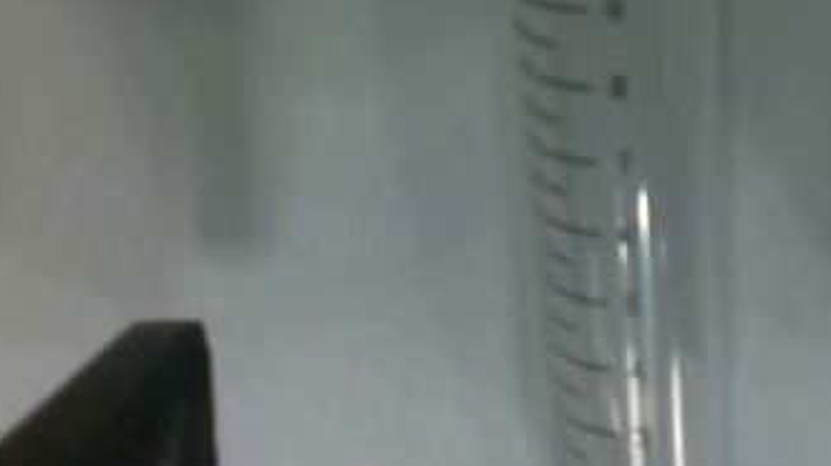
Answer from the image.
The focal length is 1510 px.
To be level with the test tube located at column 598, row 64, the gripper must still advance 2.9 cm.
The tool-frame vertical offset from the gripper line to the test tube located at column 598, row 64 comes out to 1.9 cm up.
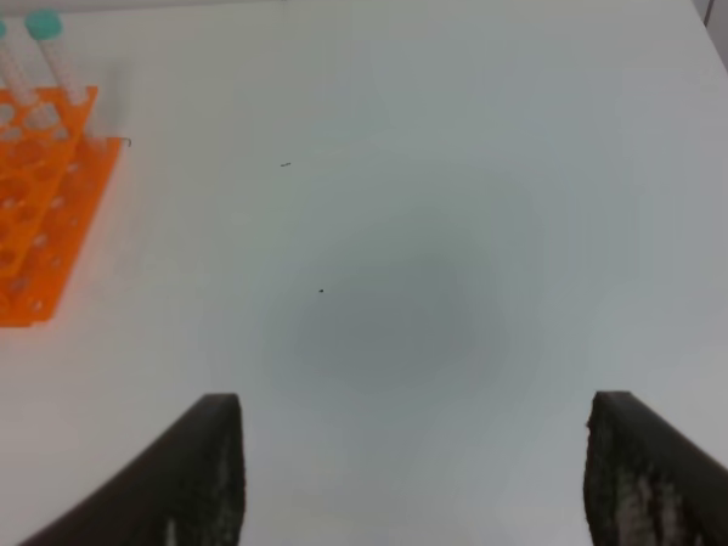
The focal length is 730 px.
To be level with the rack located at column 44, row 230, the gripper must still advance 33.4 cm.
